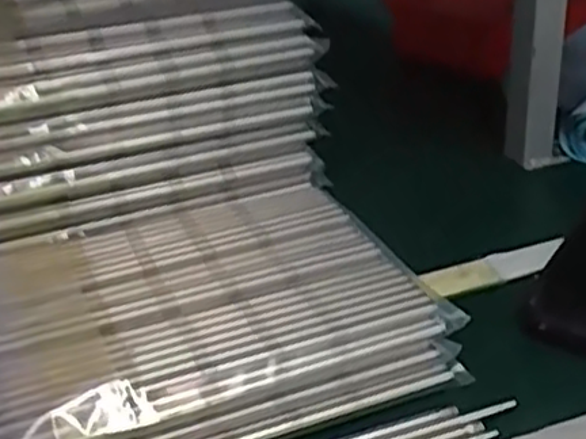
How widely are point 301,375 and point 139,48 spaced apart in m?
0.244

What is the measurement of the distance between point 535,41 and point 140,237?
36.0cm

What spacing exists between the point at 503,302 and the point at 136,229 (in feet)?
0.779

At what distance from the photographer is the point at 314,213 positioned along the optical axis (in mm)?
553

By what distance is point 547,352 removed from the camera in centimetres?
48.1

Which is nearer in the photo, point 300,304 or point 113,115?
point 300,304

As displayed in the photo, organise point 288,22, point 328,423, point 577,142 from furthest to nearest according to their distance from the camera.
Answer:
point 577,142 → point 288,22 → point 328,423

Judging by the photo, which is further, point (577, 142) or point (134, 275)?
point (577, 142)

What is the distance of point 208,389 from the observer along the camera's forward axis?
16.63 inches

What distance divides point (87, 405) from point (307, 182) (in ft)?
0.807

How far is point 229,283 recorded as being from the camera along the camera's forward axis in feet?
1.620

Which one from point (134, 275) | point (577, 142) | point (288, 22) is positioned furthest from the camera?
point (577, 142)

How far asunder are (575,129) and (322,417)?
40.9 cm

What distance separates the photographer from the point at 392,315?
46.1cm

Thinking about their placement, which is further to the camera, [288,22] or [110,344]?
[288,22]

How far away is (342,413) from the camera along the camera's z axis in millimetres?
443

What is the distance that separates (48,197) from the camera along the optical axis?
54.4 cm

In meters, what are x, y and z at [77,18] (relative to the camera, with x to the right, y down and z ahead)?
(-0.137, -0.129, 0.559)

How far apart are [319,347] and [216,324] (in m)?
0.058

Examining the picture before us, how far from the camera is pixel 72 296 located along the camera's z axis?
1.603 feet

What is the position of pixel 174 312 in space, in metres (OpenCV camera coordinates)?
(-0.065, 0.051, 0.472)

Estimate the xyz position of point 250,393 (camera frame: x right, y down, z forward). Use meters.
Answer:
(-0.021, 0.087, 0.425)

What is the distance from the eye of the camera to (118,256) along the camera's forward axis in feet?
1.717
